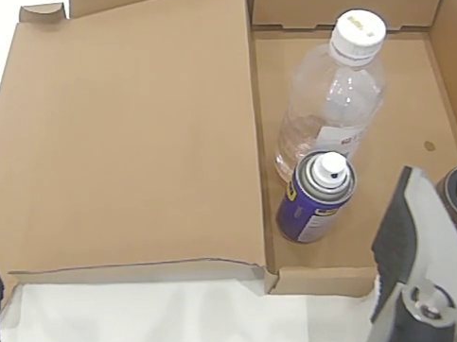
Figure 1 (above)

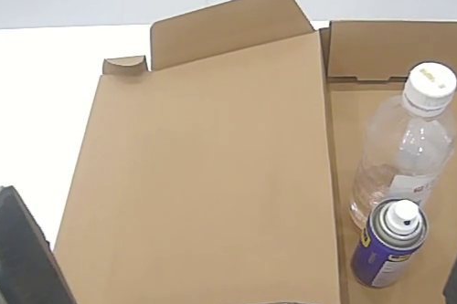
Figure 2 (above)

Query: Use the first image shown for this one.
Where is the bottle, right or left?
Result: right
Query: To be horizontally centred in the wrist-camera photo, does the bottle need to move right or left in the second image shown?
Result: left
